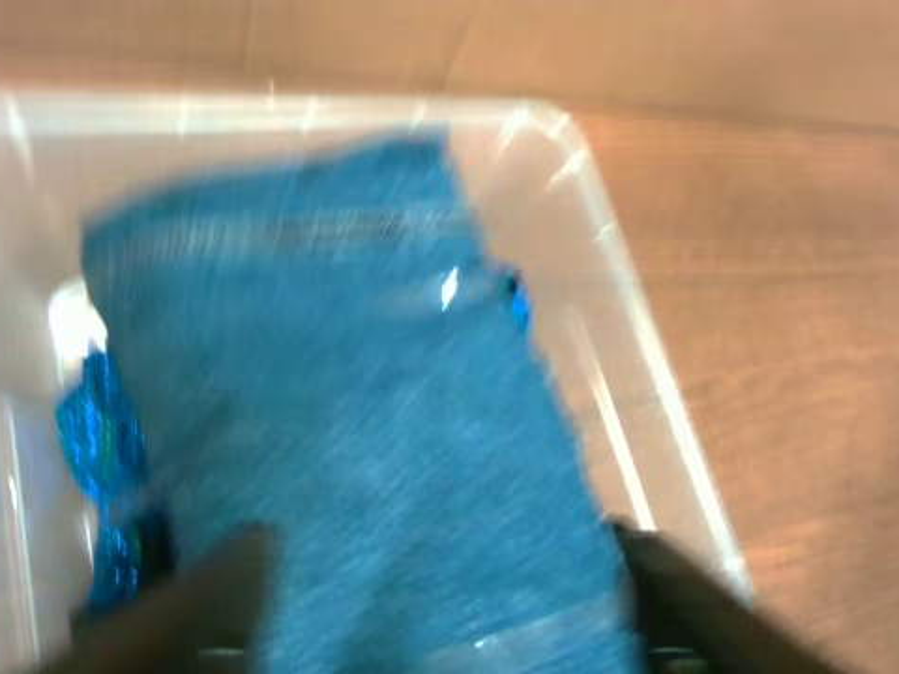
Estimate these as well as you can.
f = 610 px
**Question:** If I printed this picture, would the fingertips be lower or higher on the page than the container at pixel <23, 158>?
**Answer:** The fingertips are lower in the picture.

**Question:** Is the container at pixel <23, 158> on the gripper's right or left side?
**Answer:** The side of the gripper that the container at pixel <23, 158> is on is the left.

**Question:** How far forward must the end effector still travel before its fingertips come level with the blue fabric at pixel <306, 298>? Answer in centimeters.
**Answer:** The fingertips would come level with the blue fabric at pixel <306, 298> after a forward move of 15.3 centimeters.

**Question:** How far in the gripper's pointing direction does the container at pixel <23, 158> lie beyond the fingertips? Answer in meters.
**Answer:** Along where the gripper points, the separation between its tips and the container at pixel <23, 158> is 0.152 meters.

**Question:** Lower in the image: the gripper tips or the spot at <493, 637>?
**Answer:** In the image, the spot at <493, 637> appears lower than the gripper tips.

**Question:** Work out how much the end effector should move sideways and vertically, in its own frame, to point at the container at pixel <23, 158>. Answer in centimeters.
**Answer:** To line the gripper up with the container at pixel <23, 158> in its own frame, it should move 15.5 centimeters left and 3.5 centimeters up.

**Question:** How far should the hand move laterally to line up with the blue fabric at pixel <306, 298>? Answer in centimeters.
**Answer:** Laterally, the blue fabric at pixel <306, 298> lies away from the gripper tips by 5.9 centimeters left.

